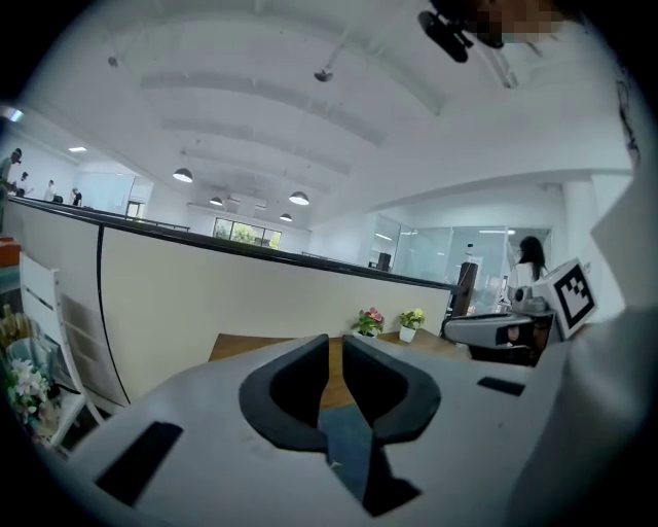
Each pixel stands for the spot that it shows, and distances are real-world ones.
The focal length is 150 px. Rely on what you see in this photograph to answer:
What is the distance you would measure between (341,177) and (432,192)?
2.950 metres

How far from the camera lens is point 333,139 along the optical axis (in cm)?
291.0

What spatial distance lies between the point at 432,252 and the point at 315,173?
12.729 ft

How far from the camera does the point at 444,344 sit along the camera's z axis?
61.0cm

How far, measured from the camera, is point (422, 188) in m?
1.948

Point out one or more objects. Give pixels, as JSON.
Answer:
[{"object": "notebook", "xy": [344, 444]}]

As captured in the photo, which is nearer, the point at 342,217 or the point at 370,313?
the point at 370,313

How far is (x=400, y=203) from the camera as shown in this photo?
2.558m

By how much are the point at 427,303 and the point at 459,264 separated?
3170mm

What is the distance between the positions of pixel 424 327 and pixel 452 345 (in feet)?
0.713

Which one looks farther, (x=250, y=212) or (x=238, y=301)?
(x=250, y=212)

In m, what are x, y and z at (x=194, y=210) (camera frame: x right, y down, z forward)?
(-4.717, -1.692, 4.093)

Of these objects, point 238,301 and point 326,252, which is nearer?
point 238,301

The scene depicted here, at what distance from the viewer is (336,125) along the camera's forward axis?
2529 millimetres

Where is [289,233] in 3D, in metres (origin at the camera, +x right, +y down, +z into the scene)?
(-1.528, -0.942, 5.241)

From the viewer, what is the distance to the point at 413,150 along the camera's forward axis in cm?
211.8

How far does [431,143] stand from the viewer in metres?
1.786

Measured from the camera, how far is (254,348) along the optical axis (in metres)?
0.383
